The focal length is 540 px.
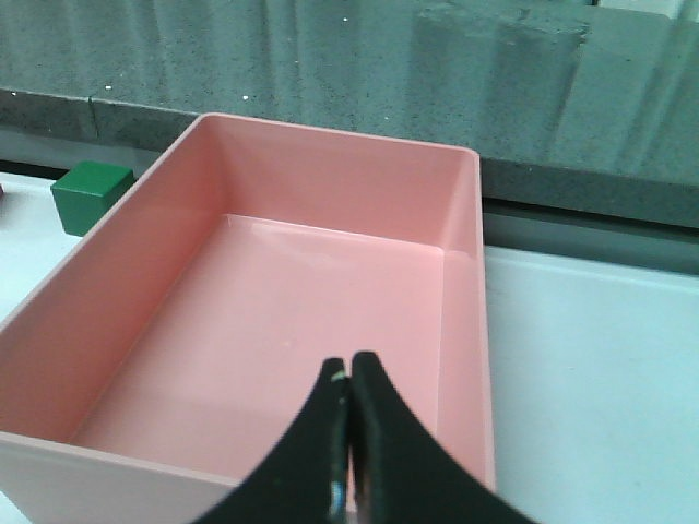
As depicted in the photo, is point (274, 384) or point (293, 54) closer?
point (274, 384)

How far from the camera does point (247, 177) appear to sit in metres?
0.491

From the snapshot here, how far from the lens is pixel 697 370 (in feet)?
1.348

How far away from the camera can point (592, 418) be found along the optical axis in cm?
36.9

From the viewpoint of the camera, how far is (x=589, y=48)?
0.748 m

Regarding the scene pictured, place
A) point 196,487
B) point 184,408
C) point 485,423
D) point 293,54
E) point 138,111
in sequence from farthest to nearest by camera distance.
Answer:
point 293,54 > point 138,111 > point 184,408 > point 485,423 > point 196,487

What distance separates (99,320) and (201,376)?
2.92 inches

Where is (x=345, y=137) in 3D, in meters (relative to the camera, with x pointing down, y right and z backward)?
(-0.094, 0.000, -0.451)

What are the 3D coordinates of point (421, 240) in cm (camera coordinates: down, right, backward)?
(-0.8, 7.0, -50.2)

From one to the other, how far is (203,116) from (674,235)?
1.409ft

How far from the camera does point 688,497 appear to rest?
12.92 inches

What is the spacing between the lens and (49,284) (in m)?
0.289

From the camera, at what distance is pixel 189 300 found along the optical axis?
419mm

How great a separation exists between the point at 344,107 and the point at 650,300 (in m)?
0.327

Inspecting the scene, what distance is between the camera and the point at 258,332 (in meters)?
0.399

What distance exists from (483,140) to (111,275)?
32.8 cm

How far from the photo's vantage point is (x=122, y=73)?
53.7 cm

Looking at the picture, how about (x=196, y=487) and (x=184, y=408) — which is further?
(x=184, y=408)

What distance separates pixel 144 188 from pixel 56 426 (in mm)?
160

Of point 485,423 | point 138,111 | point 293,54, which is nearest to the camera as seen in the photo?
point 485,423

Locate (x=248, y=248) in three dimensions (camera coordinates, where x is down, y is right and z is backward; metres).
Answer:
(-0.001, -0.087, -0.478)

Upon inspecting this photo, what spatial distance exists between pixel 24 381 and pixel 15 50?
435mm

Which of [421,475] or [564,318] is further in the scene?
[564,318]
